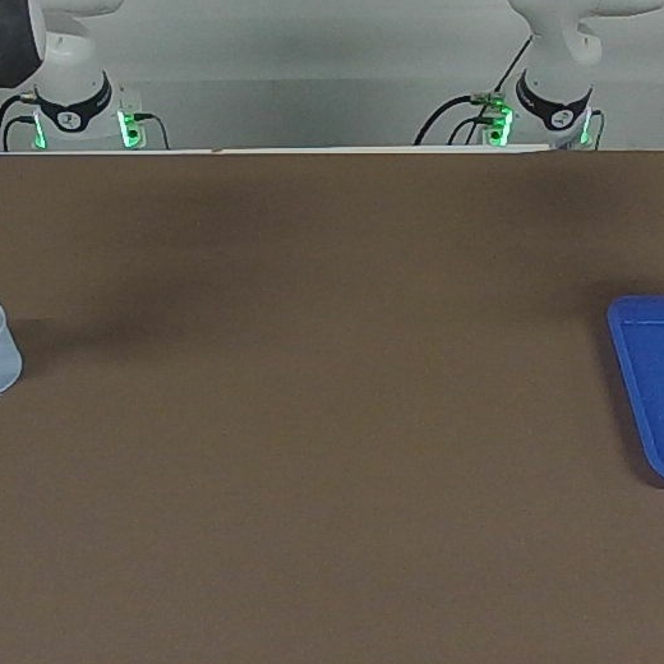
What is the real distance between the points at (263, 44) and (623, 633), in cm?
144.8
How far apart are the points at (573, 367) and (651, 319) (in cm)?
13.3
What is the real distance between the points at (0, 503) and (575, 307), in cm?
77.2
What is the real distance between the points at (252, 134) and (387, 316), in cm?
110.4
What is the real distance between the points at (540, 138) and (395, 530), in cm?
77.2
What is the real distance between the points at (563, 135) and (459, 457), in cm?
67.7
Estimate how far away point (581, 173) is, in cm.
122.3
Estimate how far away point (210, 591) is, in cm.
85.5
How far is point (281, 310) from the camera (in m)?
1.071
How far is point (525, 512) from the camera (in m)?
0.911
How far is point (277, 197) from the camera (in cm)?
118.7
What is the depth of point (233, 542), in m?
0.883
